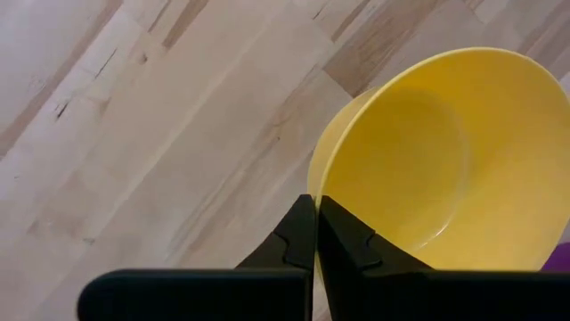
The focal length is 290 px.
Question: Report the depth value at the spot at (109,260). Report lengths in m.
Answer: Roughly 0.239 metres.

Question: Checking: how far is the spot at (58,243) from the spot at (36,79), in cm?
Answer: Roughly 12.8 centimetres.

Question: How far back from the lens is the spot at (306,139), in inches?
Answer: Roughly 9.5 inches.

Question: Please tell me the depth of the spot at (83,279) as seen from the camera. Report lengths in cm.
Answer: Roughly 23.9 centimetres.

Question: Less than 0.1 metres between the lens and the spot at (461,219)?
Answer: Nope.

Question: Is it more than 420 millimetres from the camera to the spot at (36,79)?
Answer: Nope.

